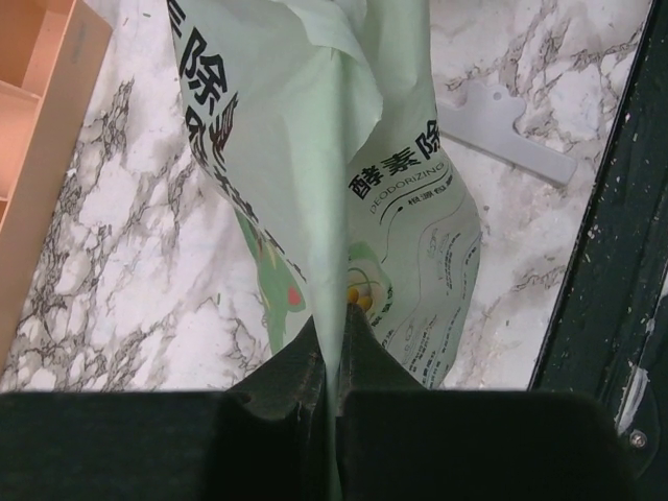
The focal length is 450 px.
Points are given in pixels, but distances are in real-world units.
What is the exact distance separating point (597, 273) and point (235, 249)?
276 millimetres

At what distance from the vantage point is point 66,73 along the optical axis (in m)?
0.361

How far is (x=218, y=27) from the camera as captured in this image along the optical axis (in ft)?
0.427

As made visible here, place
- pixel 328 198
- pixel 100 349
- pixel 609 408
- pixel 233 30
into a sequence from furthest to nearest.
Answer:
pixel 100 349 → pixel 609 408 → pixel 233 30 → pixel 328 198

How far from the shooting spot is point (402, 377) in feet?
0.281

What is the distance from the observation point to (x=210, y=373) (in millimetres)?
357

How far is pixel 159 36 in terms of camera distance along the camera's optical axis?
0.384 metres

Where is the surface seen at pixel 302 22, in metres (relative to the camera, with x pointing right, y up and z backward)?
(-0.008, 0.056, -0.111)

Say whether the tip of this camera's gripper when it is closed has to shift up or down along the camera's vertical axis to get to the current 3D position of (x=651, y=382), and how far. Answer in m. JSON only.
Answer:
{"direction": "down", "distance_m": 0.075}

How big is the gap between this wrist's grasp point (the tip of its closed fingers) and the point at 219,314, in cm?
23.1

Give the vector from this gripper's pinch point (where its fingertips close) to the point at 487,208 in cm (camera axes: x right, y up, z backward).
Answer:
(11.4, 5.3, -18.7)

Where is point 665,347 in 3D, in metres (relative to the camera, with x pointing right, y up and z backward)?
(0.239, -0.070, -0.308)

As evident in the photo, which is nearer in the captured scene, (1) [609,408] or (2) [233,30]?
(2) [233,30]

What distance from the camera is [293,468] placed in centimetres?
5.6

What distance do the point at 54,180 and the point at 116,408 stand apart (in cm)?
40.8

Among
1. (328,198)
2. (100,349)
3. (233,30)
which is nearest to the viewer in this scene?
(328,198)

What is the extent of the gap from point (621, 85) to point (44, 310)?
1.603 ft

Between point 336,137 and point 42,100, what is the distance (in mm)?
335

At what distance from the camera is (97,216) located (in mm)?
380

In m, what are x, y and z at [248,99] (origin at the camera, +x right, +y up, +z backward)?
(-0.023, 0.041, -0.126)

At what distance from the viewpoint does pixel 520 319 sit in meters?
0.327

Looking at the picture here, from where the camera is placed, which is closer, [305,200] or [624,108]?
[305,200]

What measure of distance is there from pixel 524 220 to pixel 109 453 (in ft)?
1.118

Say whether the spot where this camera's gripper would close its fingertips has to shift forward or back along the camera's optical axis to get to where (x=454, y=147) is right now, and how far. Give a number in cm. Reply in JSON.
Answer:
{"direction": "forward", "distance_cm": 19.4}

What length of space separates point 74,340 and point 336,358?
1.151ft

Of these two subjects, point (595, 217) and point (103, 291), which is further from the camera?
point (103, 291)

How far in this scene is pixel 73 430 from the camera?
3.4cm
